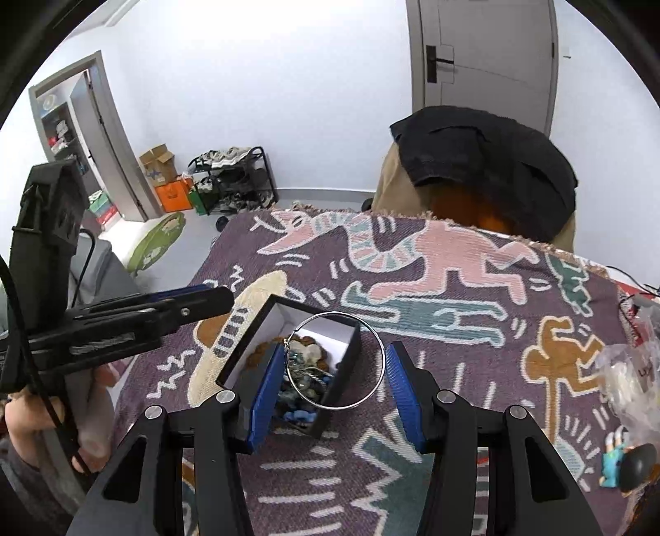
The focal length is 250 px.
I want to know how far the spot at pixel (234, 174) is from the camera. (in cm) 164 cm.
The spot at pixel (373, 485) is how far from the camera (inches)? 7 in.
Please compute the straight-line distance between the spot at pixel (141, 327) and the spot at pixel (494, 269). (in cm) 41 cm.
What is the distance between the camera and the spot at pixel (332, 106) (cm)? 128 cm.
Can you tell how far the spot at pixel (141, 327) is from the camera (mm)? 90 mm.
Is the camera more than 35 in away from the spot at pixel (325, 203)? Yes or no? Yes.
